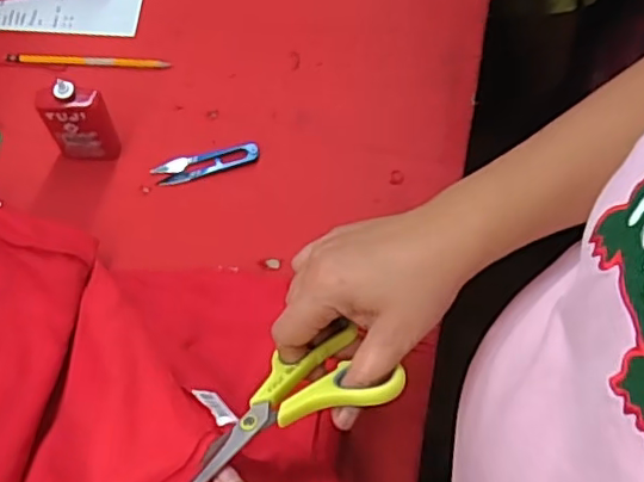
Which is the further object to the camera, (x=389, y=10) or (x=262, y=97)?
(x=389, y=10)

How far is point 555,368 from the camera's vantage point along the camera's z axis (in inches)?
14.16

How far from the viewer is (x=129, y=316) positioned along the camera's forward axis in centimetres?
52.0

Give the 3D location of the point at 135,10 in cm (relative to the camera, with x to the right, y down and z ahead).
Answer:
(-21.0, -25.9, 70.7)

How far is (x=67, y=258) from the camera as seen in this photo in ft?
1.750

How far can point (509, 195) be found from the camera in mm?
425

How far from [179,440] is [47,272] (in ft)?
0.649

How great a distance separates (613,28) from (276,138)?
92.9 centimetres

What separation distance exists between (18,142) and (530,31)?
104.1cm

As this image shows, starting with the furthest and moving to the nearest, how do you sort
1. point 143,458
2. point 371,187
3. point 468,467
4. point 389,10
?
point 389,10 → point 371,187 → point 468,467 → point 143,458

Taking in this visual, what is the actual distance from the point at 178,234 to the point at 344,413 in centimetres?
26.3

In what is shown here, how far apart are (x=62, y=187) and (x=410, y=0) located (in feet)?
1.414

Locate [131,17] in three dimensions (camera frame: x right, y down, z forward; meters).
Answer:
(-0.212, -0.249, 0.701)

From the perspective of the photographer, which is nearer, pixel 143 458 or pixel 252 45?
pixel 143 458

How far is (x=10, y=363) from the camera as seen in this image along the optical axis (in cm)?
49.6

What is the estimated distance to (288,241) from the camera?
0.625 metres

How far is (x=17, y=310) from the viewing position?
51.1cm

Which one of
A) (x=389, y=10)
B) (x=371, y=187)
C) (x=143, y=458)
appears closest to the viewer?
(x=143, y=458)

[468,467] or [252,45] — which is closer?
[468,467]

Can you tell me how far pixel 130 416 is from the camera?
16.83 inches

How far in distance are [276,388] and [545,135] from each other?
0.237 m

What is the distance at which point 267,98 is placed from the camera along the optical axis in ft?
2.188

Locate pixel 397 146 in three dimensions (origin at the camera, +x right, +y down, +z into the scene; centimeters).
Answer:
(7.4, -9.7, 67.3)
